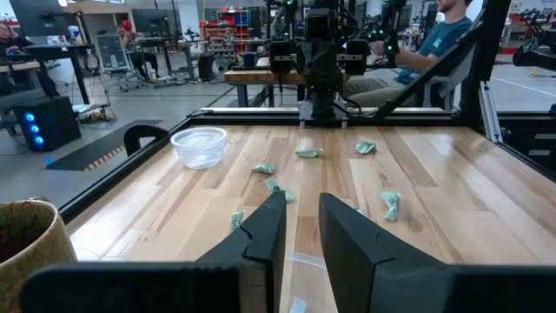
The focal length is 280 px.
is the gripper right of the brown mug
Yep
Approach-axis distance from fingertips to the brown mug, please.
About 5.9 centimetres
